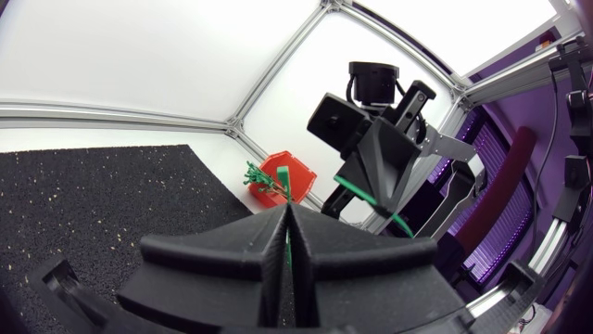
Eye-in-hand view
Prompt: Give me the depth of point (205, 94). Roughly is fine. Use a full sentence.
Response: Point (205, 94) is at a depth of 66 cm.

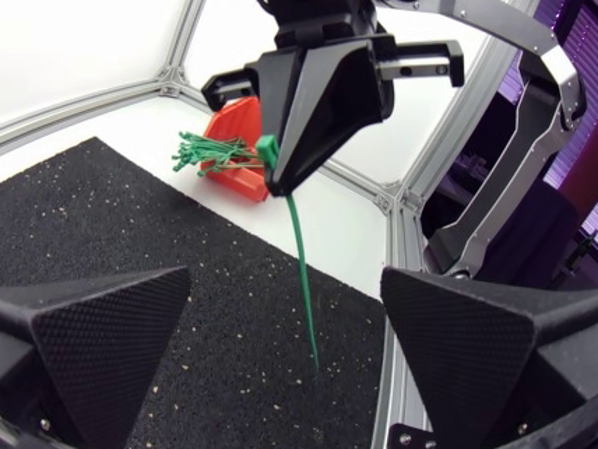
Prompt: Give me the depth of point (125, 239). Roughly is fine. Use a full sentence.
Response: Point (125, 239) is at a depth of 36 cm.

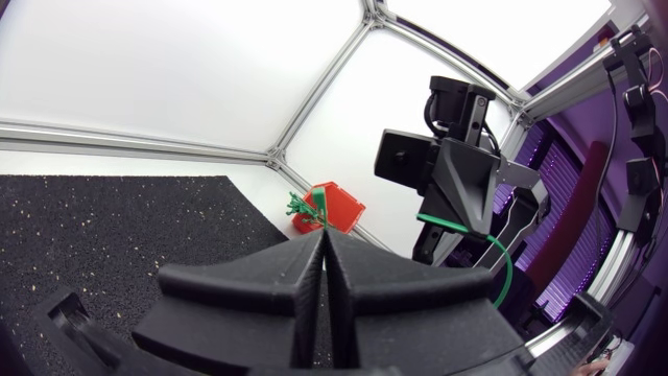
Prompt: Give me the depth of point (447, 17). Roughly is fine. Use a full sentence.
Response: Point (447, 17) is at a depth of 57 cm.

